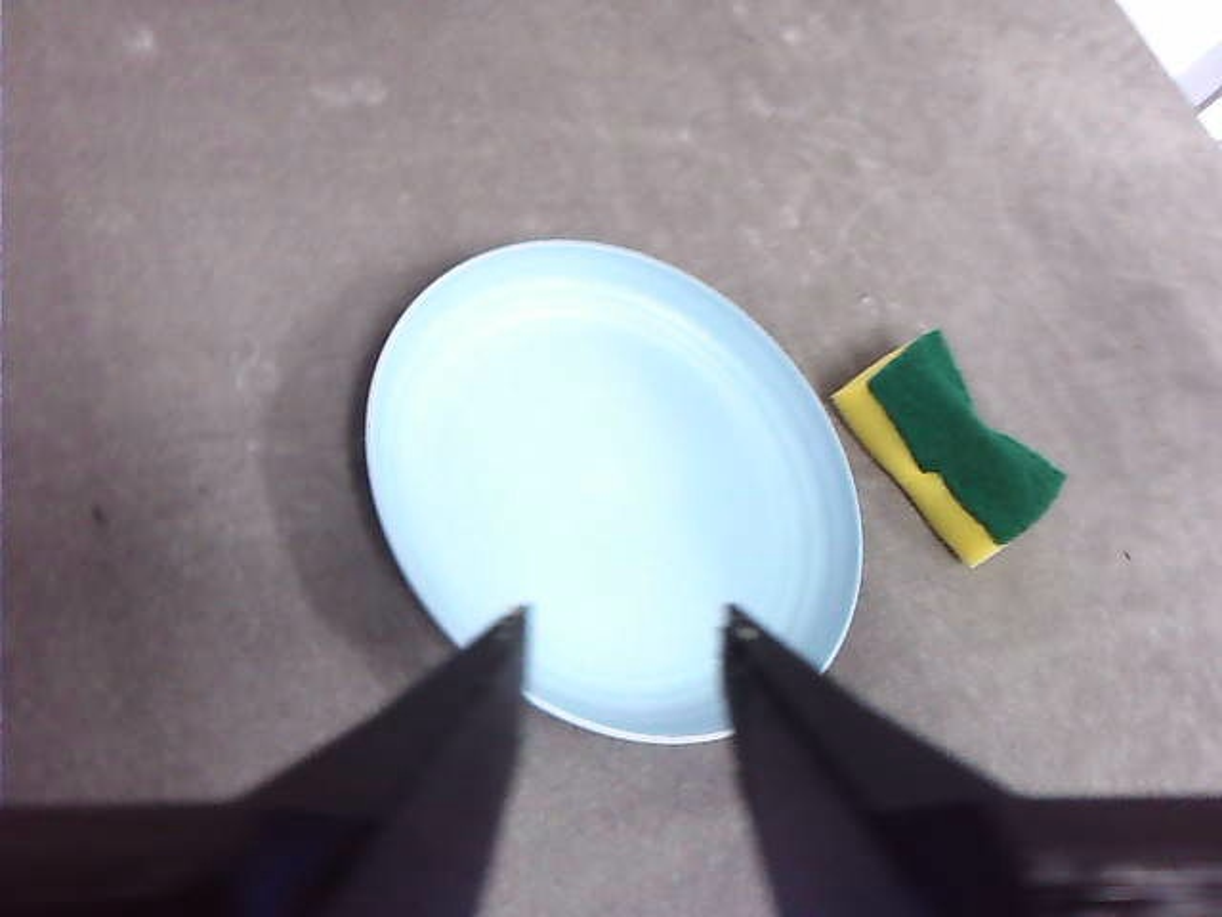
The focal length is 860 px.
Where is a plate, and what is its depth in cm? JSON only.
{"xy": [600, 453], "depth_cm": 34.1}
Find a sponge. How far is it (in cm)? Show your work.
Location: (978, 486)
Edges: (876, 362), (1024, 530)
Size in the image = √((1024 − 876)² + (530 − 362)²) = 224 px
Actual size ≈ 10.2 cm
Depth = focal length × actual size ÷ size in the image = 860 × 10.2 ÷ 224 = 39.2 cm
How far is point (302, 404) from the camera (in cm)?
29.8
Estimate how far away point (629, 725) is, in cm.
28.3
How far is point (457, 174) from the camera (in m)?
0.380
